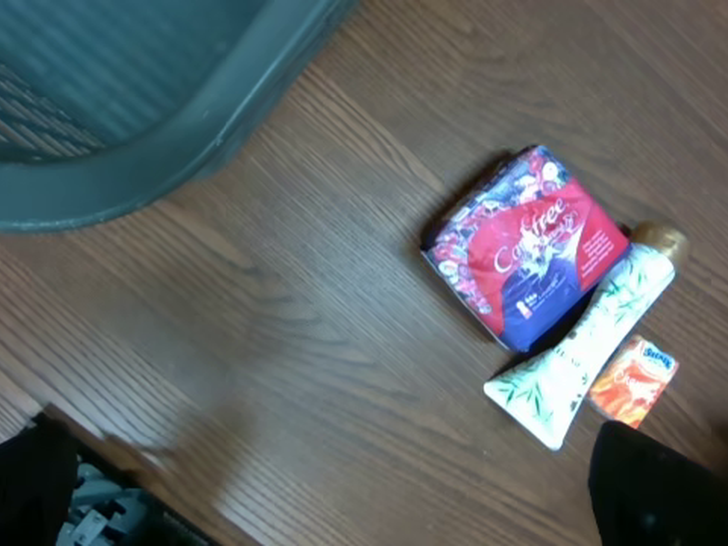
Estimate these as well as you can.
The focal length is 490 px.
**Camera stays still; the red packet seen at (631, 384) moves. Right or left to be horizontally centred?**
Left

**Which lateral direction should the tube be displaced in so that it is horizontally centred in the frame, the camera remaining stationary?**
Left

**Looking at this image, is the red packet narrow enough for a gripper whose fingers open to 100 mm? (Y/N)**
Y

